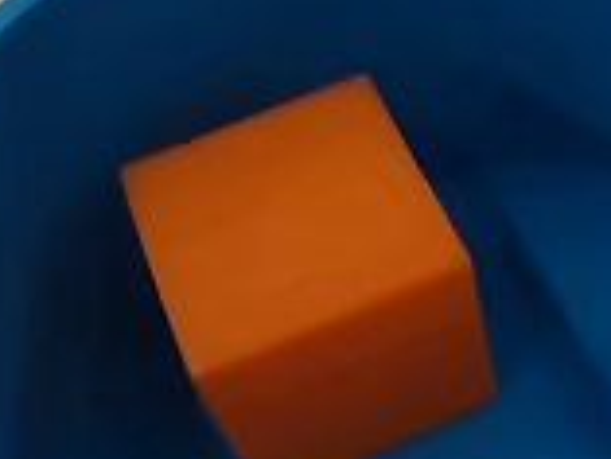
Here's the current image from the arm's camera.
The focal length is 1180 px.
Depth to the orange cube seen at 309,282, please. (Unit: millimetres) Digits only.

205

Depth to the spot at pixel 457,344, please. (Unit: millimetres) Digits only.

221

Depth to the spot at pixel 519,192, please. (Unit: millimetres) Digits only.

261

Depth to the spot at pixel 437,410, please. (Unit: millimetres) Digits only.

237

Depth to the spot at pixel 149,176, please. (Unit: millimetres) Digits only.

226

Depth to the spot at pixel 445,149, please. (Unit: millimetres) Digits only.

262

